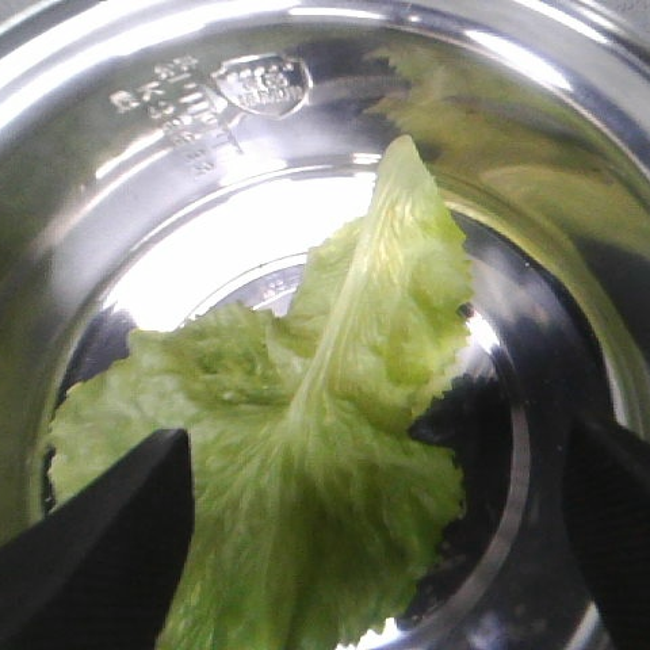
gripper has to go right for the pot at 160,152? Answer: No
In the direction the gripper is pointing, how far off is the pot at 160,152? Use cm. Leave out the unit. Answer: 12.1
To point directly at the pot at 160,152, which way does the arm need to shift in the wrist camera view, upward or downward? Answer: up
